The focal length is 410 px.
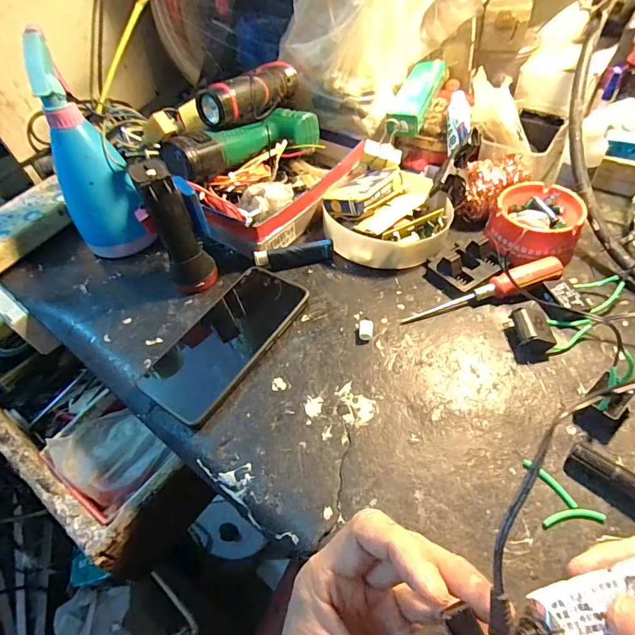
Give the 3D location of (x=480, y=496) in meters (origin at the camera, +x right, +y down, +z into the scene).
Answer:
(0.111, 0.122, 0.280)

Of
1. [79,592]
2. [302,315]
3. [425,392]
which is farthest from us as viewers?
[79,592]

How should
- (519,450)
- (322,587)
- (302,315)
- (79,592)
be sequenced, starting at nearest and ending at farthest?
(322,587) < (519,450) < (302,315) < (79,592)

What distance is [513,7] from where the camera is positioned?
480 mm

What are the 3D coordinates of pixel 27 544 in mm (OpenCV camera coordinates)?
(-511, 401, 725)

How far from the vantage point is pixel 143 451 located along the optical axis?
0.413 m

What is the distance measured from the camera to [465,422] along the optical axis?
0.310 m

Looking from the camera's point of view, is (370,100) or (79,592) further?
(79,592)

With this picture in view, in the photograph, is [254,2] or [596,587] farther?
[254,2]

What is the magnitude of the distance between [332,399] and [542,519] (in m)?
0.163

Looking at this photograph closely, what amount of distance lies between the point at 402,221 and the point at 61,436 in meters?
0.407

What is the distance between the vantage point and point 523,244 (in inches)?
15.42

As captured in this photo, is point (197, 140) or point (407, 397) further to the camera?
point (197, 140)

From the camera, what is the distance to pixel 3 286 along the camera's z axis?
45.0cm

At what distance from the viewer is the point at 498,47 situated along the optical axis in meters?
0.515

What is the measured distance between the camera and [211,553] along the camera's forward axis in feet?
2.622

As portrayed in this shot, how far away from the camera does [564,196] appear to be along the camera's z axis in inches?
16.10

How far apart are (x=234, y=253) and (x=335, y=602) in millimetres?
342

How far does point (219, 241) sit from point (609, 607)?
0.429 metres

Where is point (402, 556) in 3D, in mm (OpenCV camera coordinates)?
(37, 103, 177)

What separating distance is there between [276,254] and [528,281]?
0.240 metres

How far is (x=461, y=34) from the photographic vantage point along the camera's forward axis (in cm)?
50.7

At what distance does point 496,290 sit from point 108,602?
84.5 cm
